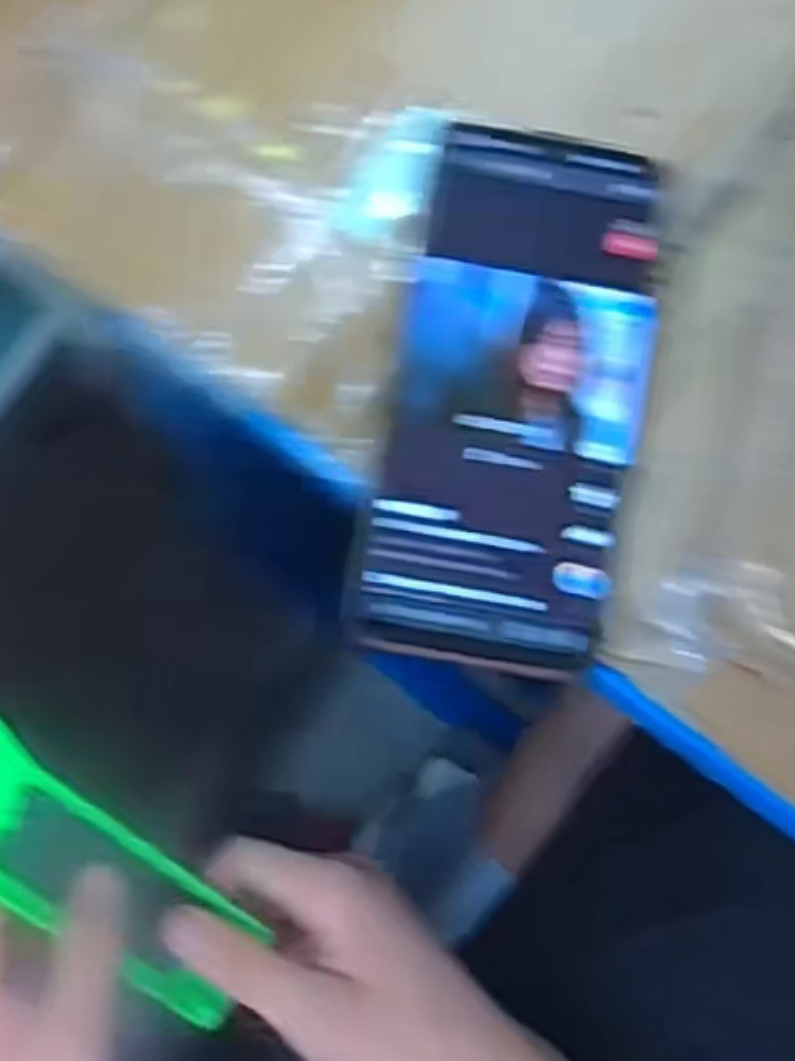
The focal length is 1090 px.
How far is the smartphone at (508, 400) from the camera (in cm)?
33.3
